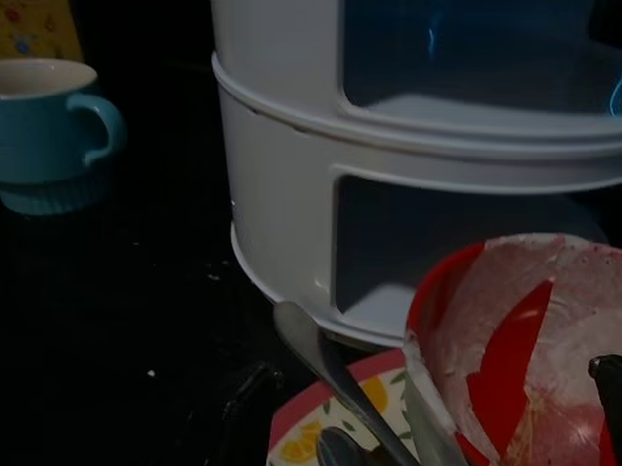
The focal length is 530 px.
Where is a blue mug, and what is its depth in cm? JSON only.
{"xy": [38, 129], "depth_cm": 30.4}
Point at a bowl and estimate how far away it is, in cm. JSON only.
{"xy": [550, 372], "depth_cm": 22.3}
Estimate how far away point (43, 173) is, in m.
0.316
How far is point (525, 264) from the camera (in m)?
0.201
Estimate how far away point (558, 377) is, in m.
0.222
